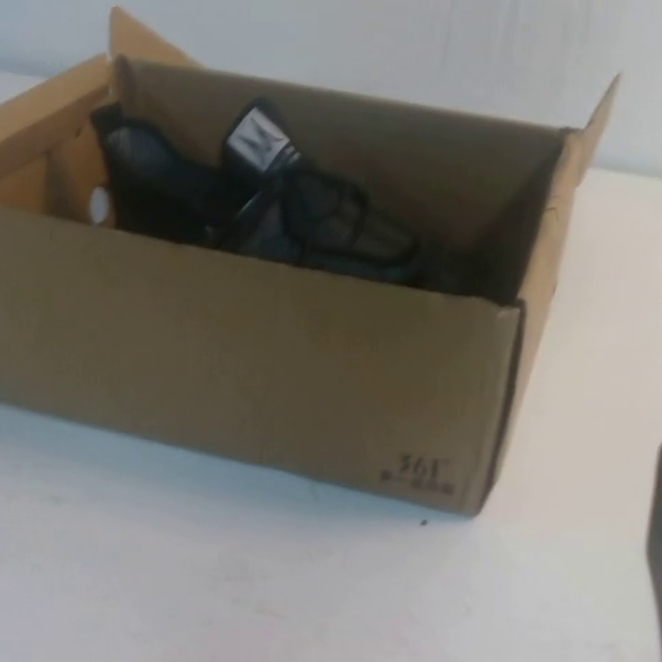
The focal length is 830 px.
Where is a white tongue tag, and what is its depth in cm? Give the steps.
Position in the image: (258, 138)
Endpoints: (239, 124), (285, 163)
Apparent size = √((285 − 239)² + (163 − 124)²) = 60 px
True size ≈ 3.4 cm
Distance from the camera = focal length × true size / apparent size = 830 × 3.4 / 60 = 47.0 cm
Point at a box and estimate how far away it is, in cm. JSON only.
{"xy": [374, 386], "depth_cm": 38.4}
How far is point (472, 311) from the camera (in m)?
0.346
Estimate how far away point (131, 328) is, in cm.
40.3
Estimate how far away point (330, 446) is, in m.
0.413
